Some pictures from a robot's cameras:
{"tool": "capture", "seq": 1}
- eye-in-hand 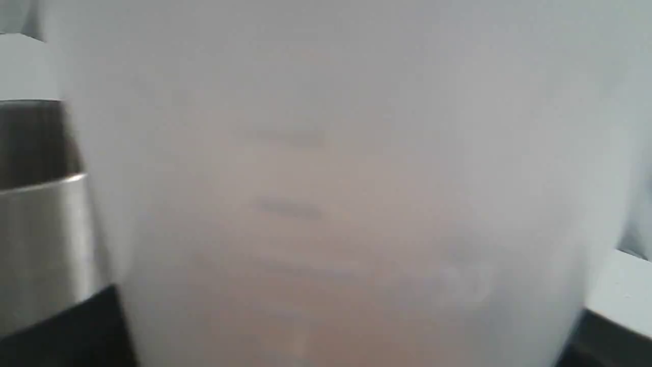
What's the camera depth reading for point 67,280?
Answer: roughly 17.2 cm
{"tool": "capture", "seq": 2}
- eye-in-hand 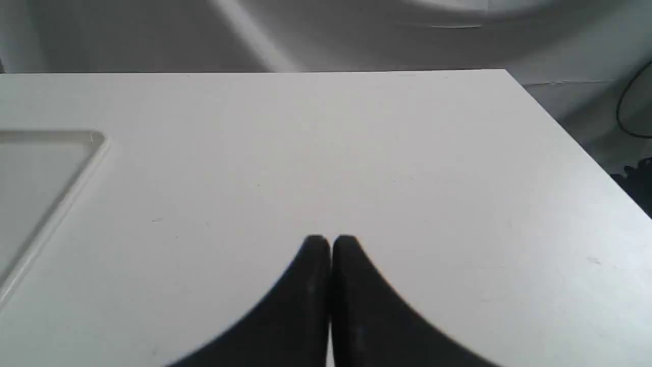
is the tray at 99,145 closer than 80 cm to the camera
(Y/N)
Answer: Y
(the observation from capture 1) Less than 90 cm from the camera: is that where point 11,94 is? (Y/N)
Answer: Y
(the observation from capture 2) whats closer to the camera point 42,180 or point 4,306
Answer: point 4,306
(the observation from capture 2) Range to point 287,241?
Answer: roughly 38.0 cm
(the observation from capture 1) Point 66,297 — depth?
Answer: roughly 17.4 cm
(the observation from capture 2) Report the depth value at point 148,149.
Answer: roughly 48.1 cm
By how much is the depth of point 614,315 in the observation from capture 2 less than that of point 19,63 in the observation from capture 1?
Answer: 26.4 cm
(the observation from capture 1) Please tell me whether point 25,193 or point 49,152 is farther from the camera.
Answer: point 49,152
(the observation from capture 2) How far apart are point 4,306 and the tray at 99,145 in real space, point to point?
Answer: roughly 21.2 cm
